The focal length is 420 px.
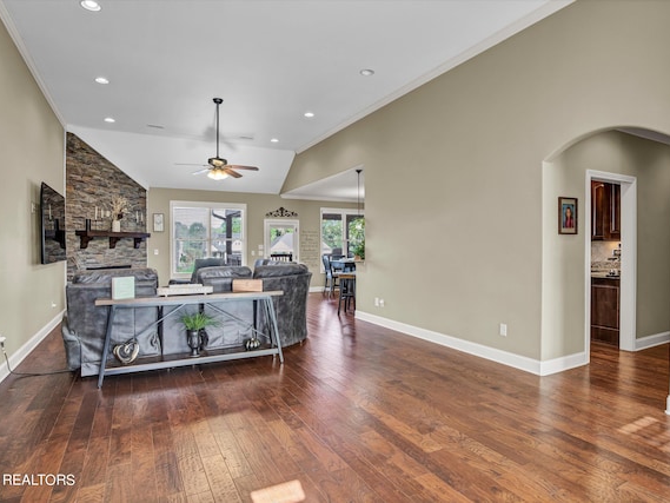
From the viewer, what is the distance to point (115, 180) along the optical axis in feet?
28.6

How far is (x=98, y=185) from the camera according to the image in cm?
816

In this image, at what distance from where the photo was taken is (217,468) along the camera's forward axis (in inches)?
91.9

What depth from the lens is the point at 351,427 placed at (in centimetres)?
283

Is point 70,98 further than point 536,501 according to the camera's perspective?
Yes

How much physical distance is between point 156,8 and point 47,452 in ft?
11.7

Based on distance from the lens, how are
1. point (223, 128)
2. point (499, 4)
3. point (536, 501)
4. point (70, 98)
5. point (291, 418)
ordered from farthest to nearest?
point (223, 128) → point (70, 98) → point (499, 4) → point (291, 418) → point (536, 501)

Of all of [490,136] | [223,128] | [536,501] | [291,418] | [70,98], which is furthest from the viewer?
[223,128]

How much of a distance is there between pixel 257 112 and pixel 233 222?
4645 mm

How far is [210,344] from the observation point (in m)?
4.50

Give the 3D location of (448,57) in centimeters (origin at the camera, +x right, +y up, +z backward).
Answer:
(129, 221, -473)

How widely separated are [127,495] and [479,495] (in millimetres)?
1730

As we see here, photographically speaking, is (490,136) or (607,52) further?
(490,136)

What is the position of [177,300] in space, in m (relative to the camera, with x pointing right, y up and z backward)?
(-1.42, -0.45, -3.81)

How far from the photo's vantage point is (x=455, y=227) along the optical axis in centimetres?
487

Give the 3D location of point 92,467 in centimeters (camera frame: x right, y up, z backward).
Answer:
(-134, -119, -235)

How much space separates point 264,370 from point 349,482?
6.88 feet

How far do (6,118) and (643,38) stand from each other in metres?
5.52

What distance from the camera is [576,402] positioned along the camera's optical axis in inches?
127

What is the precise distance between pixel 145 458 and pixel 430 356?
9.91 ft

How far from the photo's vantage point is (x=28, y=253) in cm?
479

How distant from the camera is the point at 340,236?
11.9 metres

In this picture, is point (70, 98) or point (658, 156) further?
point (70, 98)
